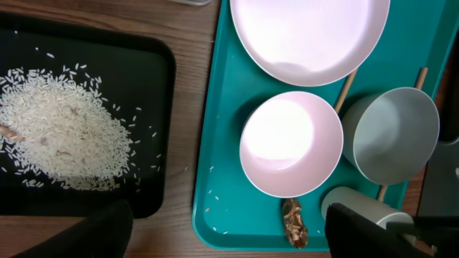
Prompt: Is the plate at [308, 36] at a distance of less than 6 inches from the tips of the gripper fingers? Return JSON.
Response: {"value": false}

